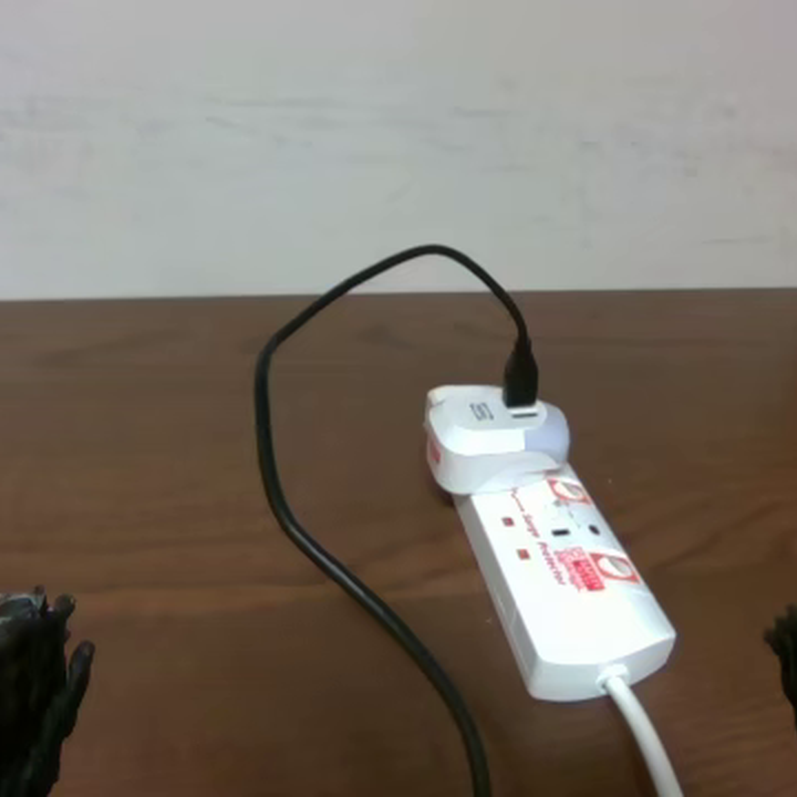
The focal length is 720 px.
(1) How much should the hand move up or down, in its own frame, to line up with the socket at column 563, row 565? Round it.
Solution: You'd move 13 cm down.
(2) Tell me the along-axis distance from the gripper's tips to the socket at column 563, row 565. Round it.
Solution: 18 cm ahead.
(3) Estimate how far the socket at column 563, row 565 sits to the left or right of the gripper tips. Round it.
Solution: 7 cm right, more or less.
